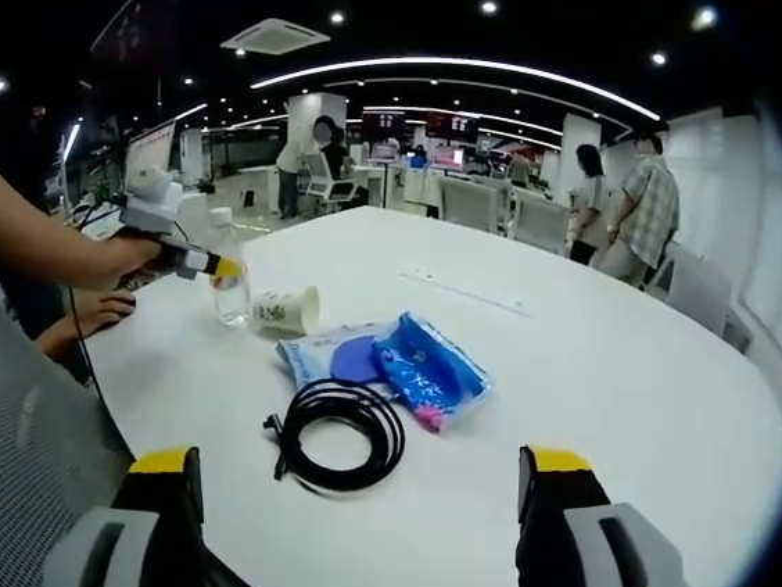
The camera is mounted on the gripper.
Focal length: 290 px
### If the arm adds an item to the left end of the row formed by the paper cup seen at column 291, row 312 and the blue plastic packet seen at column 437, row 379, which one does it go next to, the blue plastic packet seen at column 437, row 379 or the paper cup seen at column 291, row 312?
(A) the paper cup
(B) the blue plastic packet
(A)

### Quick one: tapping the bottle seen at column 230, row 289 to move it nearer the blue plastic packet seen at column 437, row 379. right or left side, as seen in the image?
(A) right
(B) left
(B)

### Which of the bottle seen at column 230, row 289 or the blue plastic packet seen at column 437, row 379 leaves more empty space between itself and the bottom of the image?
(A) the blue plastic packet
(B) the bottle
(B)

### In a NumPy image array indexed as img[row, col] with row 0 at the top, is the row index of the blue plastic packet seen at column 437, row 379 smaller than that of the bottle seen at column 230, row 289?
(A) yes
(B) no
(B)

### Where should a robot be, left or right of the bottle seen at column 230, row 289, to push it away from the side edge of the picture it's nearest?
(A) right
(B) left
(B)

